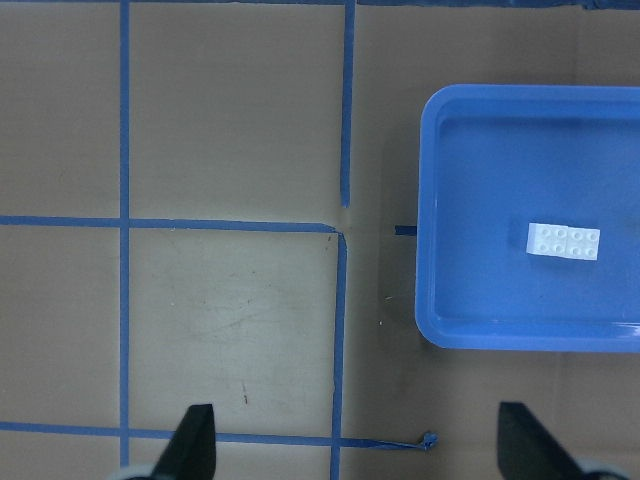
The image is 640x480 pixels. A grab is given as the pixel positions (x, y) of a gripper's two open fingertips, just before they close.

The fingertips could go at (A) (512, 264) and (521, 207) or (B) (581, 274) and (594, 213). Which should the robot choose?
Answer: B

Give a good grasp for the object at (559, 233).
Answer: [[554, 265], [562, 215]]

